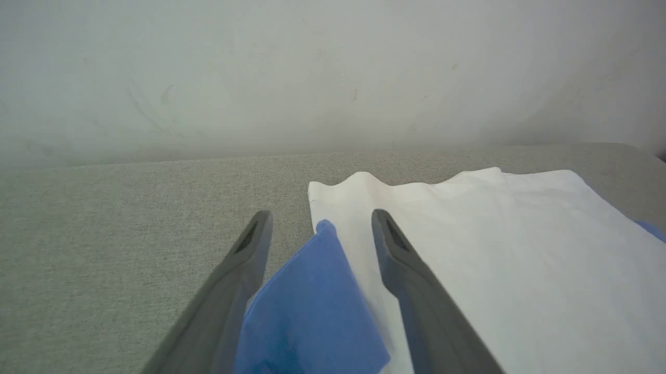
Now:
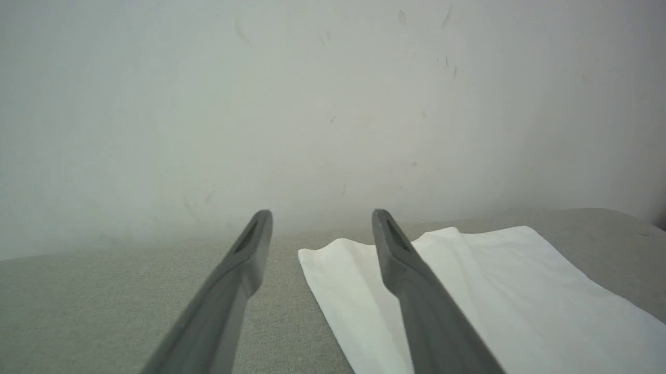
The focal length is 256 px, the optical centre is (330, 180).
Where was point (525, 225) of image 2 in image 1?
[569, 169]
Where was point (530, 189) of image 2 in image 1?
[565, 111]
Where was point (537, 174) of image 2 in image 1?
[581, 95]
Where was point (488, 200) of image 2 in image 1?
[516, 119]
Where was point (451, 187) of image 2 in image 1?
[483, 100]
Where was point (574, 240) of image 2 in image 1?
[616, 190]
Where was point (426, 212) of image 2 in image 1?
[445, 127]
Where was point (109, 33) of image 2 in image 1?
out of view
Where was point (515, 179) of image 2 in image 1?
[557, 98]
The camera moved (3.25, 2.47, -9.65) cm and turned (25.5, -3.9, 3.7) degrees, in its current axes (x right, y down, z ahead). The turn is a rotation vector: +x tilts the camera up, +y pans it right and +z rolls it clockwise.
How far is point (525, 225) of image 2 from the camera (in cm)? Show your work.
In image 1: (569, 169)
Lens distortion: too large to triangulate
Depth ≈ 36.1 cm
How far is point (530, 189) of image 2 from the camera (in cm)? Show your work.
In image 1: (565, 111)
Lens distortion: too large to triangulate
Depth ≈ 53.9 cm
